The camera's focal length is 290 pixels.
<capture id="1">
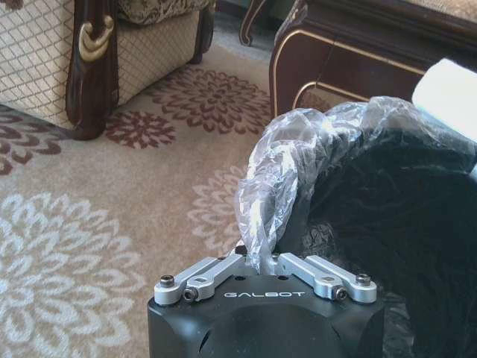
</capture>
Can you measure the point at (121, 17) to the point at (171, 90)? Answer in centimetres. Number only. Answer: 41.4
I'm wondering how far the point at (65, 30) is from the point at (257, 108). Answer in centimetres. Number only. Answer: 76.6
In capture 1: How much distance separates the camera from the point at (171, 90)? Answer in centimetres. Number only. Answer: 117.6
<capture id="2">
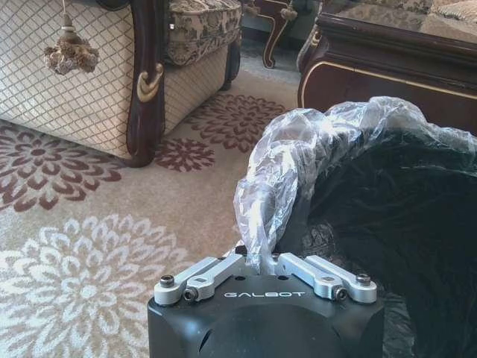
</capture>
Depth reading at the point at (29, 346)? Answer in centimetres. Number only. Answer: 50.8
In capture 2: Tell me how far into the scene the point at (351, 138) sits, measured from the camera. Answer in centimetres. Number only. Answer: 21.8
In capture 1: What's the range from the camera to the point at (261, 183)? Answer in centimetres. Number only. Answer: 18.6
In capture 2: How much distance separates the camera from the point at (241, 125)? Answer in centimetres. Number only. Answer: 129.6
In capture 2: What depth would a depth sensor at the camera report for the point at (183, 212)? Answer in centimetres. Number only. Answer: 82.2
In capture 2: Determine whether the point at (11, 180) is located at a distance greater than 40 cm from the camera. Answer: yep
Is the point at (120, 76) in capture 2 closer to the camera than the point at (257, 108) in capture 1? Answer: yep
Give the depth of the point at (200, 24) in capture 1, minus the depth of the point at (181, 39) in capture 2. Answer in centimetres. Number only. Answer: 42.0
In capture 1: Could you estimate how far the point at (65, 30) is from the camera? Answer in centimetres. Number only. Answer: 62.5
